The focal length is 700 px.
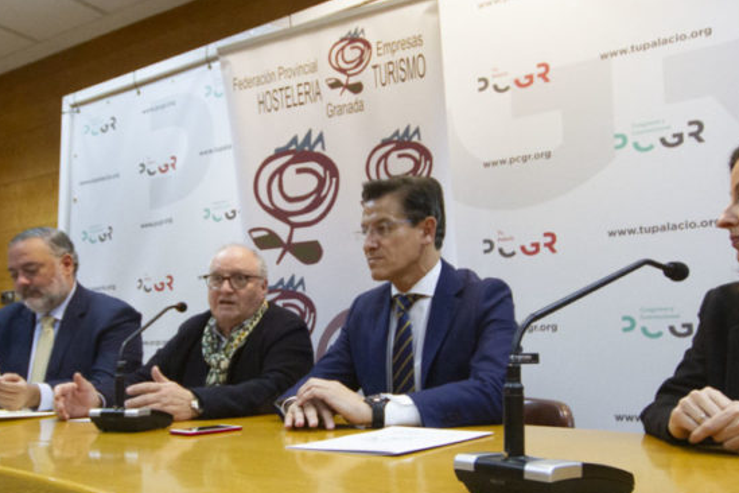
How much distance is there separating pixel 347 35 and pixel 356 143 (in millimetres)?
485

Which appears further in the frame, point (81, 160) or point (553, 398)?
point (81, 160)

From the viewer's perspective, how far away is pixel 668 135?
2452 millimetres

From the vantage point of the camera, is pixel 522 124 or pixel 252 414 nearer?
pixel 252 414

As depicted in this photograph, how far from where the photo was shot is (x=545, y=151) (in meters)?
2.65

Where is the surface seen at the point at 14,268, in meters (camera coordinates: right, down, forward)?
(-1.43, 0.09, 2.75)

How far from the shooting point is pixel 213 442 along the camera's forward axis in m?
1.26

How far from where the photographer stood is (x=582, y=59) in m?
2.65

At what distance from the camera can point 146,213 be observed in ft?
12.3

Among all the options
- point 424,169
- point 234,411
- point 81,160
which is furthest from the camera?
point 81,160

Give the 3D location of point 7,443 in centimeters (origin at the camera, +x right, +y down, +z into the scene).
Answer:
(-66, 36, 122)

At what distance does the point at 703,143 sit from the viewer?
2391 mm

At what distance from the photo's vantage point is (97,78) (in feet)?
15.8

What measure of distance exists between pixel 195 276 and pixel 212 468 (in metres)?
2.69

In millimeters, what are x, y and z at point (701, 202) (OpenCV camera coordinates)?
(1083, -135, 2357)

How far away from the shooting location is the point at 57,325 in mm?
2780

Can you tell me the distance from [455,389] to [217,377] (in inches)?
46.8

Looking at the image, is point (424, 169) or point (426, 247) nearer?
point (426, 247)

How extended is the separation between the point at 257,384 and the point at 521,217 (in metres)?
1.18

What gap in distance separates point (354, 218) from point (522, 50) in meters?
0.94

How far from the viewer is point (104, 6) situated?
14.4 ft

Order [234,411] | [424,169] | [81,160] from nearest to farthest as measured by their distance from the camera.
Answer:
[234,411] < [424,169] < [81,160]

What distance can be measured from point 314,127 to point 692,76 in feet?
5.01
